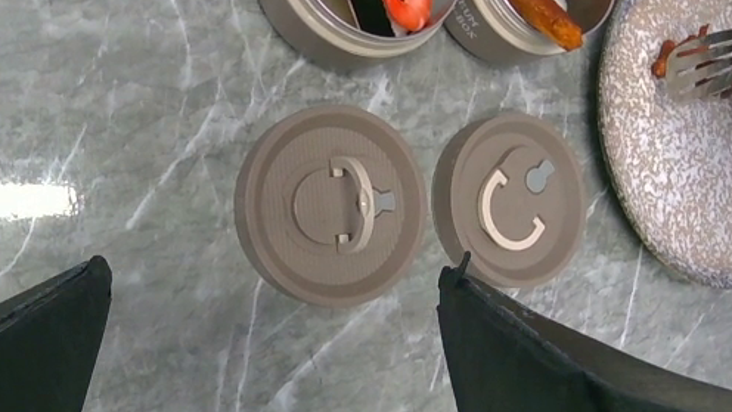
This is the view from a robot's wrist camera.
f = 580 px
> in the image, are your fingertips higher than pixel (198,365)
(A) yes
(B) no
A
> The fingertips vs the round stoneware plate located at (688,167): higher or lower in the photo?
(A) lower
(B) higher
A
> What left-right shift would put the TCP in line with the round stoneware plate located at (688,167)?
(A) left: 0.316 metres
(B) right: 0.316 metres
B
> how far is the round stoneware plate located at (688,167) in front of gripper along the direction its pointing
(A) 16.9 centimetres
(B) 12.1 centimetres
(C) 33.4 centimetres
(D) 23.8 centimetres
D
